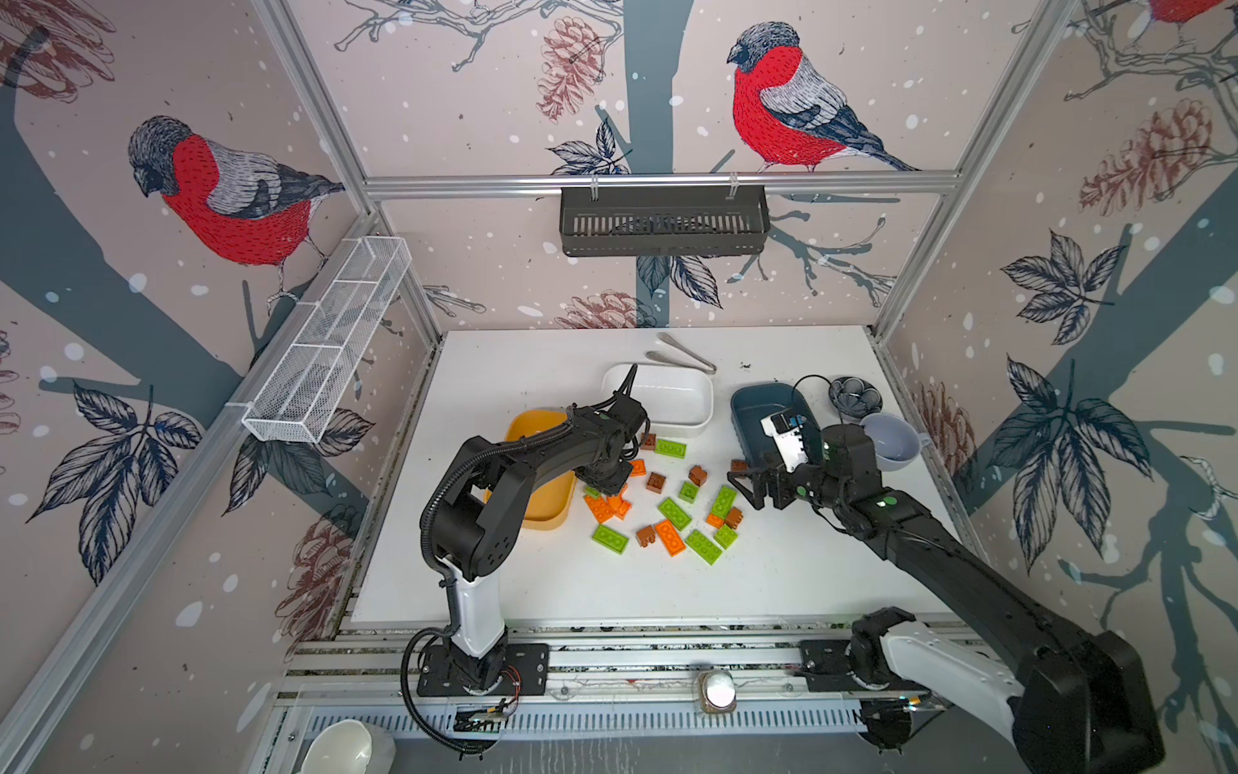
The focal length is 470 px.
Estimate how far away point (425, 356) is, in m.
1.27
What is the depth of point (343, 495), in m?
0.91
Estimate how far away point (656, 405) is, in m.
1.10
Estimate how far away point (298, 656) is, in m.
0.77
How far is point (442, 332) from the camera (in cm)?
128.9
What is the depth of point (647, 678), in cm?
73.8
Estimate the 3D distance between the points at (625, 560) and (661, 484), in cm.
16.1
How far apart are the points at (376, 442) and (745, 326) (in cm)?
94.4
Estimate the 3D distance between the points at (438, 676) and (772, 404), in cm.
81.4
